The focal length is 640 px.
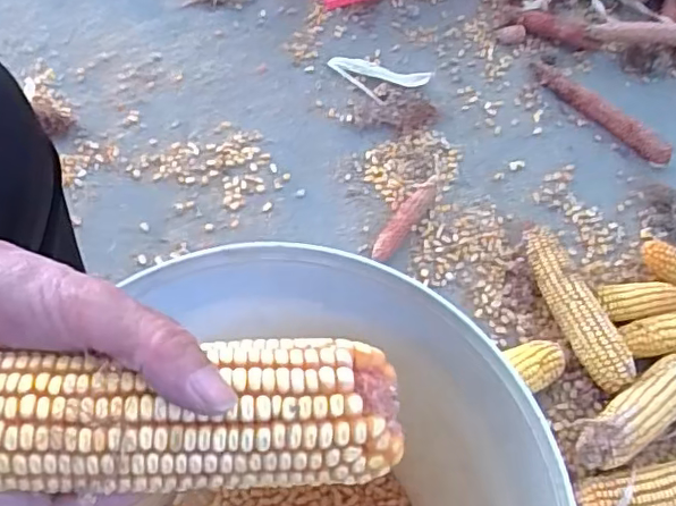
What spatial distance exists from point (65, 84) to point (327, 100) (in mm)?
359

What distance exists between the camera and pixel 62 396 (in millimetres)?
207

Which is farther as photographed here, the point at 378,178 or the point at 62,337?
the point at 378,178

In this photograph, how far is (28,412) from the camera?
0.204 meters

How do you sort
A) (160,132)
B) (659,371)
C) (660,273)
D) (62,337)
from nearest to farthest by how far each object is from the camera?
(62,337), (659,371), (660,273), (160,132)

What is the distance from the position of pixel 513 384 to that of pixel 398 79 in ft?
2.098

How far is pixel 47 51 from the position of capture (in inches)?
34.53

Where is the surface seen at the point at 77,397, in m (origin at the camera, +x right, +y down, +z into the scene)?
(-0.085, 0.047, 0.206)

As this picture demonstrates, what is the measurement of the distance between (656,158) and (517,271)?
0.267m

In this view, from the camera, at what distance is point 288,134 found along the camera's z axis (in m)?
0.846

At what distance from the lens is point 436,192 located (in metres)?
0.808

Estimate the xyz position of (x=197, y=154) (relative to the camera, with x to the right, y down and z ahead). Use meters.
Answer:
(-0.181, -0.127, 0.818)

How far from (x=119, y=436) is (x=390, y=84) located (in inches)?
29.85

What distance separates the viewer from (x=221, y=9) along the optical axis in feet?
3.125

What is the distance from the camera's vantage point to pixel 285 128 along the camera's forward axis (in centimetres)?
84.9

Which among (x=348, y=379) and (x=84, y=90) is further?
(x=84, y=90)

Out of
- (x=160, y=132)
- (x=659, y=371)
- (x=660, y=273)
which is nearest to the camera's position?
(x=659, y=371)

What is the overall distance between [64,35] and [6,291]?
2.658ft

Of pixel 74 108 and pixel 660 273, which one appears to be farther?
pixel 74 108

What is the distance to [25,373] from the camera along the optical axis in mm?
211

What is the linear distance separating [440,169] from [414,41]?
23.8cm

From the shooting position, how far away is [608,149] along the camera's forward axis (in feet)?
2.810

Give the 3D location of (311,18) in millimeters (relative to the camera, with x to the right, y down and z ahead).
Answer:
(-40, -350, 947)
